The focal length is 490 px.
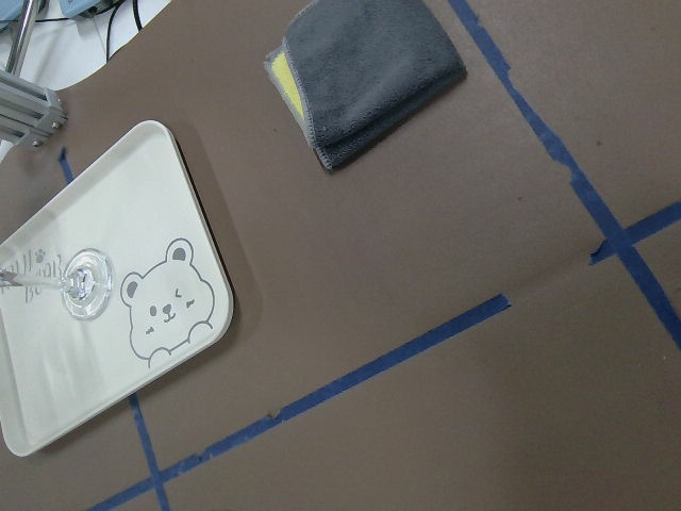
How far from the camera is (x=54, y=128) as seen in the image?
0.523 m

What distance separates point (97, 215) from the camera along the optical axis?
0.484m

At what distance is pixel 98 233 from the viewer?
1.576 feet

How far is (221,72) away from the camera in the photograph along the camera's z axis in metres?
0.438

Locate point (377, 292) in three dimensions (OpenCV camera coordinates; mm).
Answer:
(25, 27, 346)

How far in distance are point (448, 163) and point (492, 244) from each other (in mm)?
63

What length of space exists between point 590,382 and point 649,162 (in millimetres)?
131

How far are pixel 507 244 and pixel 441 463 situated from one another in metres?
0.145

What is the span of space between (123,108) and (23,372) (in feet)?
0.948

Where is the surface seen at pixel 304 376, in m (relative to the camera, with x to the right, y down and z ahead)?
(-0.027, 0.090, 0.363)

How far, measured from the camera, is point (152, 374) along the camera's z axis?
0.417m

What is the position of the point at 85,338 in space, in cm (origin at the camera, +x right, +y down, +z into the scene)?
(-24.5, 8.0, 47.0)

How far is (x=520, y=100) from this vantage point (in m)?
0.319

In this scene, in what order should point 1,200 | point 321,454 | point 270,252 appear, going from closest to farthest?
point 321,454
point 270,252
point 1,200

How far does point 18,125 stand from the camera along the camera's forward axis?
501 mm

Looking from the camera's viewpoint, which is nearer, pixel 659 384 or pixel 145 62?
pixel 659 384

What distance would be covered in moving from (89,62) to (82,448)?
1.695 feet

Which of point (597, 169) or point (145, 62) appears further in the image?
point (145, 62)

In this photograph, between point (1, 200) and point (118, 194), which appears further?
point (1, 200)

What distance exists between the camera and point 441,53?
333 mm

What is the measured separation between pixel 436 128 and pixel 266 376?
0.729 ft

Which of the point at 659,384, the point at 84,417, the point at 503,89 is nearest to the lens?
the point at 659,384

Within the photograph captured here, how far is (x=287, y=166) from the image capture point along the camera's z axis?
15.51 inches
